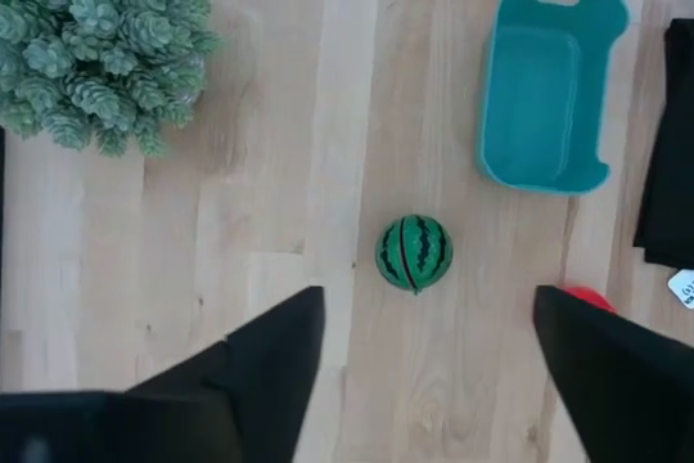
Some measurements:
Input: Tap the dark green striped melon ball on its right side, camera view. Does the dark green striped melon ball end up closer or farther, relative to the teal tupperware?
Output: farther
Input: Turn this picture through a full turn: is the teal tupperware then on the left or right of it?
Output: right
